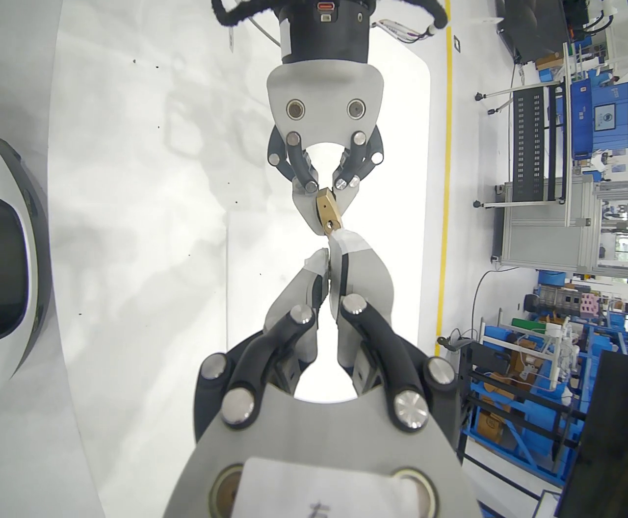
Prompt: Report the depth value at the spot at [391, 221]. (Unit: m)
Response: 0.466 meters

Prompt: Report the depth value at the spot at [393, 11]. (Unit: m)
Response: 1.394 meters

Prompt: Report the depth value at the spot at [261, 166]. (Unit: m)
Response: 0.305 meters

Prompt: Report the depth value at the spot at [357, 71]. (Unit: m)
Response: 0.138 meters

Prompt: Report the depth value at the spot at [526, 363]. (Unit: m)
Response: 2.407 meters

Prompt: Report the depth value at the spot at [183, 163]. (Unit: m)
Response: 0.255 meters

